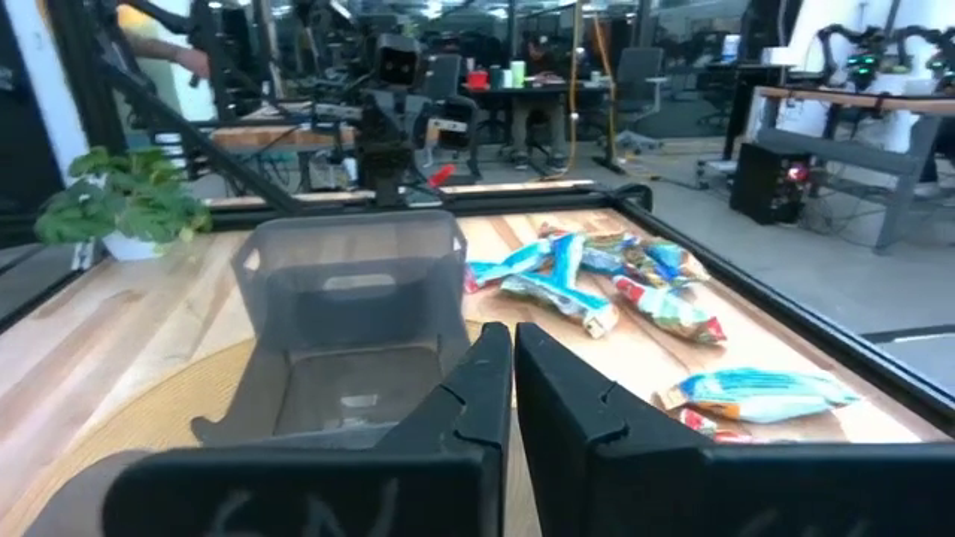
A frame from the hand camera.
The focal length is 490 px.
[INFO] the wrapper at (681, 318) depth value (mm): 432
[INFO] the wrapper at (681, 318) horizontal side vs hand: right
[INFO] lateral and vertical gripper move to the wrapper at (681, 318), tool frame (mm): 173 right, 140 down
